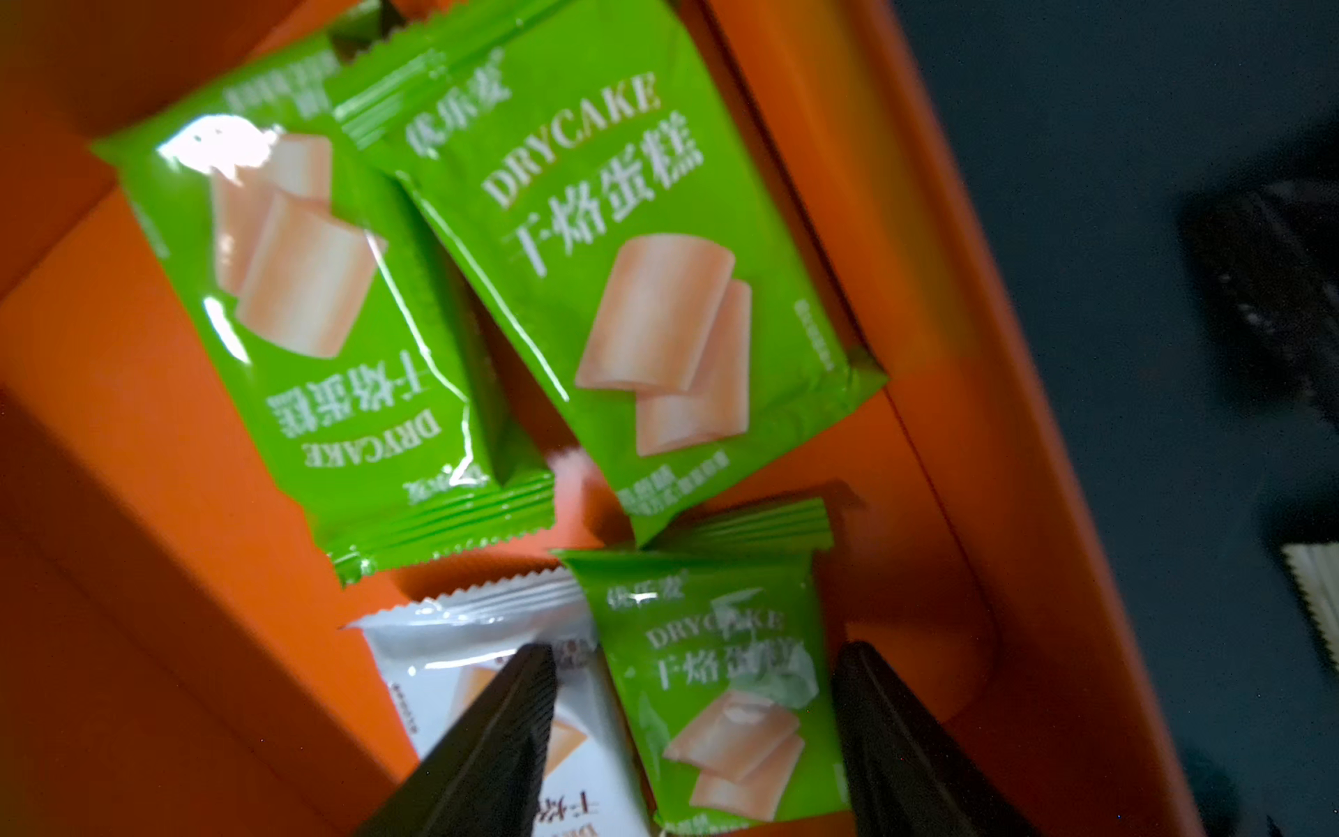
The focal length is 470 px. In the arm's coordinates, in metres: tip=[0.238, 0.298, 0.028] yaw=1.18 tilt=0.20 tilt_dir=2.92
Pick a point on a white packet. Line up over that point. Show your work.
White packet: at (439, 643)
Spot straight below the gripper: (674, 682)
Gap right in the image: about -0.047 m
Gap up in the image: about 0.009 m
Image right, in the arm's axes = (cos(yaw), sin(yaw)) = (cos(1.18), sin(1.18)) = (0.381, 0.925)
Image up, in the arm's axes = (-sin(yaw), cos(yaw)) = (-0.925, 0.381)
Move = gap right * image right + gap up * image up = -0.047 * (0.381, 0.925) + 0.009 * (-0.925, 0.381) = (-0.026, -0.040) m
Target = tip + move = (0.238, 0.298) + (-0.026, -0.040) = (0.212, 0.258) m
Length of the move = sqrt((-0.026)^2 + (-0.040)^2) = 0.048 m
Lined up already (within 0.02 m)? 0.048 >= 0.02, so no
